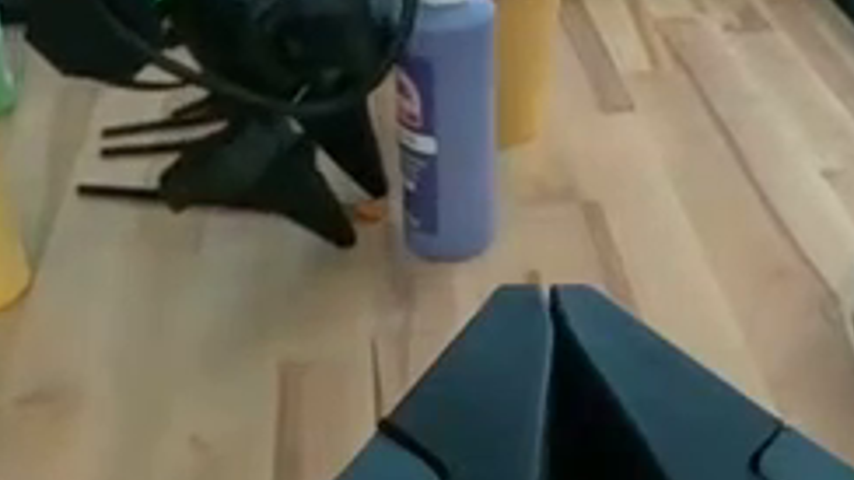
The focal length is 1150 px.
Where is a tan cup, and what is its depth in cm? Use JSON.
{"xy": [530, 1], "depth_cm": 63.8}
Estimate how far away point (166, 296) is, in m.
0.580
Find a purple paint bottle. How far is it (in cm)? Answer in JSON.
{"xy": [446, 75], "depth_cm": 54.0}
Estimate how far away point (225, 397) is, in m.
0.516
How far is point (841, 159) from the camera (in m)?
0.668
